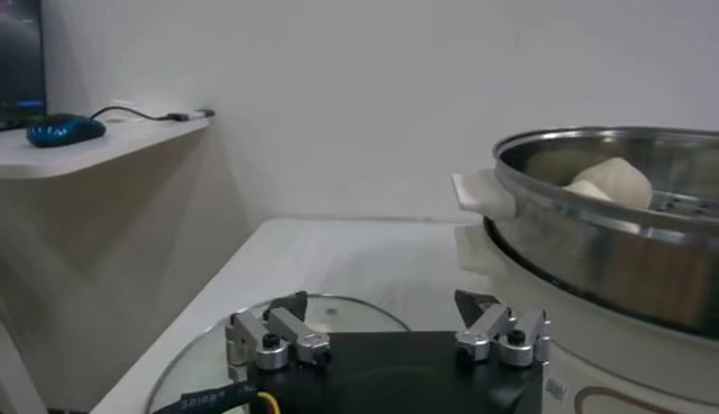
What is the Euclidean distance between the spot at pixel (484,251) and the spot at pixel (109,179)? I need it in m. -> Roughly 0.796 m
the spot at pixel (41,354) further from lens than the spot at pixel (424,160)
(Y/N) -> Y
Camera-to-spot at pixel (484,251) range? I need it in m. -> Roughly 0.334 m
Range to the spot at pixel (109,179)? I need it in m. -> Roughly 0.780 m
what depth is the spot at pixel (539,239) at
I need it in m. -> Roughly 0.275 m
